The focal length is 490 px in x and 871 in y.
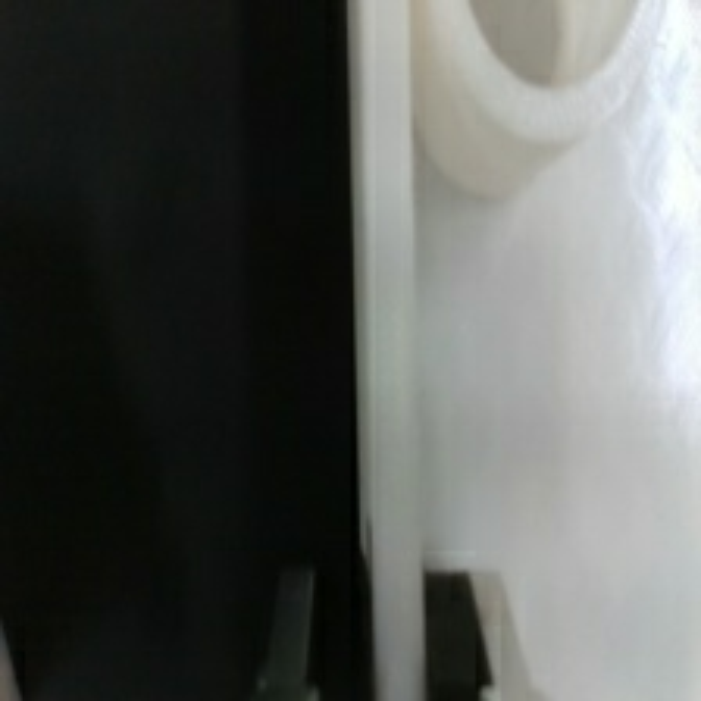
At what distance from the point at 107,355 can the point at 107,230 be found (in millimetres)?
14

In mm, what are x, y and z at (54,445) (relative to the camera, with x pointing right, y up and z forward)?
(-60, -11, 99)

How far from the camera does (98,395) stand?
0.099 m

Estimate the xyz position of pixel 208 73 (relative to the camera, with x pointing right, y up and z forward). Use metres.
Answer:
(-0.029, 0.030, 0.099)

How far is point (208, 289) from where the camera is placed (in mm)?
99

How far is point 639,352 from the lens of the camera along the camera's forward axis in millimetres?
105

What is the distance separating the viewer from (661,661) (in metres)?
0.103

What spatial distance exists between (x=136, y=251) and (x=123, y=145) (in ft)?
0.040

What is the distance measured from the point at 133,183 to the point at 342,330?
4.5 centimetres

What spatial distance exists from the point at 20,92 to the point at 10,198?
0.012m

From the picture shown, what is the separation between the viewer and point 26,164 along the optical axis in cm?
9.8

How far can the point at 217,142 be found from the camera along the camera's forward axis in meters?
0.099

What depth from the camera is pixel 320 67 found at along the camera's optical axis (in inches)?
3.99

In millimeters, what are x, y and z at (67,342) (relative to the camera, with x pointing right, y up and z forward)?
(-57, 0, 98)

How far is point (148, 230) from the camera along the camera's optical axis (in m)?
0.099

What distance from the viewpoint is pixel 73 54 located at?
0.321ft

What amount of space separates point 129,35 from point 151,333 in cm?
3.3
